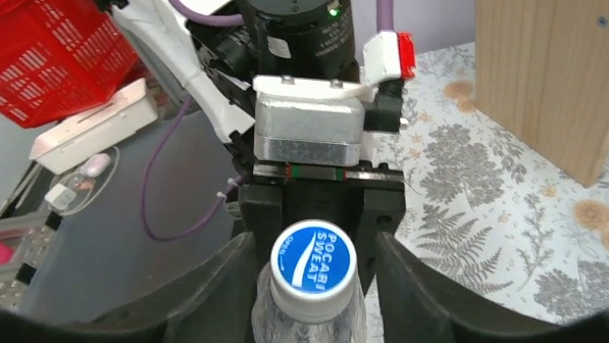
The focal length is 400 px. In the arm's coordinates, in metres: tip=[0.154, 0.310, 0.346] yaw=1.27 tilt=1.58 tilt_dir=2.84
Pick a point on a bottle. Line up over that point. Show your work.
Bottle: at (310, 309)
Going straight down, the gripper lands at: (314, 240)
Gap right in the image ~ -0.001 m
Gap up in the image ~ -0.026 m
Image right, in the arm's axes = (cos(yaw), sin(yaw)) = (cos(1.27), sin(1.27)) = (0.296, 0.955)
Image up, in the arm's axes = (-sin(yaw), cos(yaw)) = (-0.955, 0.296)
Move = gap right * image right + gap up * image up = -0.001 * (0.296, 0.955) + (-0.026) * (-0.955, 0.296) = (0.025, -0.009) m
New position = tip + move = (0.154, 0.310) + (0.025, -0.009) = (0.179, 0.301) m
Distance to move = sqrt(0.025**2 + (-0.009)**2) = 0.027 m
Lined up before the move (within 0.02 m)? 0.027 >= 0.02, so no
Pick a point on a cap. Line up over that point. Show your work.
Cap: at (312, 255)
Going straight down, the gripper lands at: (314, 240)
Gap right in the image ~ 0.001 m
Gap up in the image ~ -0.010 m
Image right, in the arm's axes = (cos(yaw), sin(yaw)) = (cos(1.27), sin(1.27)) = (0.296, 0.955)
Image up, in the arm's axes = (-sin(yaw), cos(yaw)) = (-0.955, 0.296)
Move = gap right * image right + gap up * image up = 0.001 * (0.296, 0.955) + (-0.010) * (-0.955, 0.296) = (0.010, -0.002) m
New position = tip + move = (0.154, 0.310) + (0.010, -0.002) = (0.164, 0.308) m
Distance to move = sqrt(0.010**2 + (-0.002)**2) = 0.010 m
Lined up before the move (within 0.02 m)? 0.010 < 0.02, so yes
